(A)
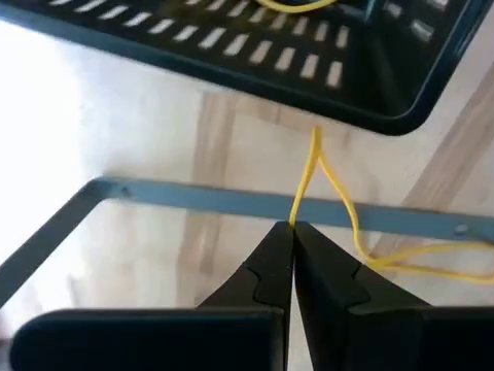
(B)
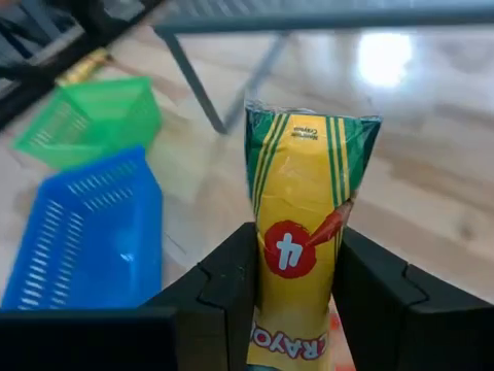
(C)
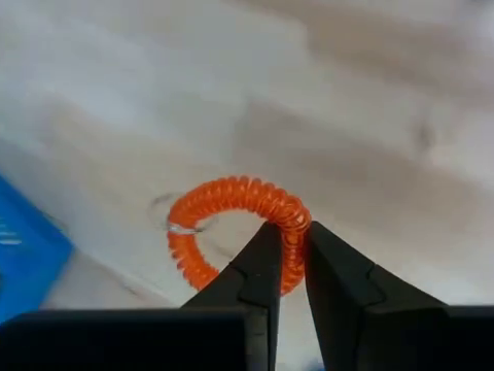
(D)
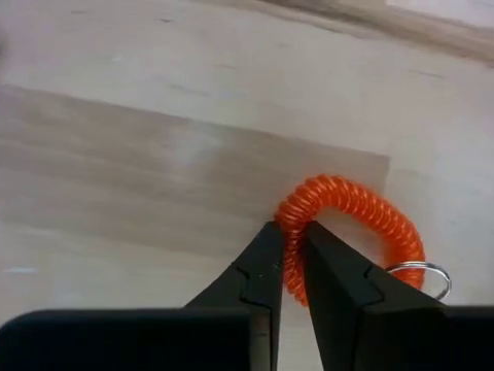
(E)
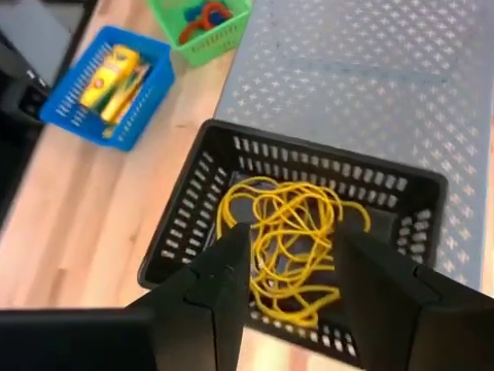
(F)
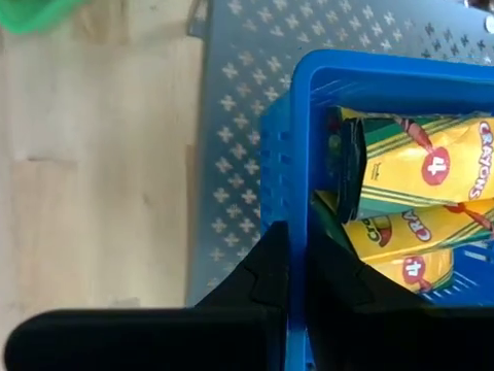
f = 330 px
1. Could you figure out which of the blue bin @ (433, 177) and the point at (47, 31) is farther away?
That's the point at (47, 31).
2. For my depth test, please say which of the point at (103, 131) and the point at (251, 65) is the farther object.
The farther one is the point at (103, 131).
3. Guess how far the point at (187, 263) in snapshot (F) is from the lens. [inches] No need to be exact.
Around 13 inches.
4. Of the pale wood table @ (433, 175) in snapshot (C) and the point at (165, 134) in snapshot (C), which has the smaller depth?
It's the pale wood table @ (433, 175) in snapshot (C).
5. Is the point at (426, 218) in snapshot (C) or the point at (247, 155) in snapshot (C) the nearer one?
That's the point at (426, 218) in snapshot (C).
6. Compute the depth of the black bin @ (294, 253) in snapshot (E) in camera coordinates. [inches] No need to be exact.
I'd estimate 9 inches.
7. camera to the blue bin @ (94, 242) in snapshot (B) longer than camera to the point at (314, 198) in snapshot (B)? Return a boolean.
true
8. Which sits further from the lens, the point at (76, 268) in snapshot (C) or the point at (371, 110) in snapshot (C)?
The point at (76, 268) in snapshot (C) is deeper.
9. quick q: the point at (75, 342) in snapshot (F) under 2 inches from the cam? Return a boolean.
true
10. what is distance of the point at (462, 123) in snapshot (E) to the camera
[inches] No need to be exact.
10 inches or so.
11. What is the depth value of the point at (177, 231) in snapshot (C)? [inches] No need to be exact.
Roughly 5 inches from the viewpoint.
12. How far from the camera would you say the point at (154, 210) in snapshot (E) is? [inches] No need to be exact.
Approximately 17 inches.
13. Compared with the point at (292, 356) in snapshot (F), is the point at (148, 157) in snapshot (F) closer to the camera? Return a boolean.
false
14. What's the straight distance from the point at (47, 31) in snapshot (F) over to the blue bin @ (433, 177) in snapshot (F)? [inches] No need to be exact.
Best guess: 11 inches.
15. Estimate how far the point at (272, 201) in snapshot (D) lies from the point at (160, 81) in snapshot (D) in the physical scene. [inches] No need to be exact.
They're about 2 inches apart.
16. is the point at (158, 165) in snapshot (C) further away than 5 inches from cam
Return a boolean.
true
